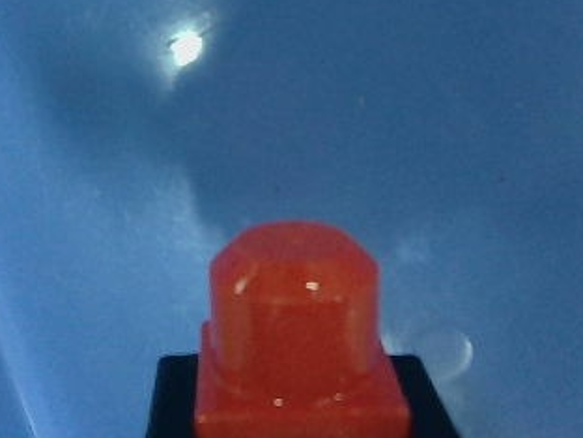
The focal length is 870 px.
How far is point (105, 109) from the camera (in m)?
0.21
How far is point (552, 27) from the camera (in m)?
0.20
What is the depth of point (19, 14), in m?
0.20
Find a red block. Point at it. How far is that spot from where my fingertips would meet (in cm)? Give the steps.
Where the fingertips would meet: at (289, 408), depth ≈ 16.0 cm
Red block: at (301, 410), depth ≈ 12.2 cm
Forward = object depth - fingertip depth = 12.2 - 16.0 = -3.8 cm
Right of the fingertips ≈ -0.1 cm
Down from the fingertips ≈ -1.3 cm
Distance = sqrt(forward^2 + right^2 + down^2) = sqrt((-3.8)^2 + (-0.1)^2 + (-1.3)^2) = 4.0 cm
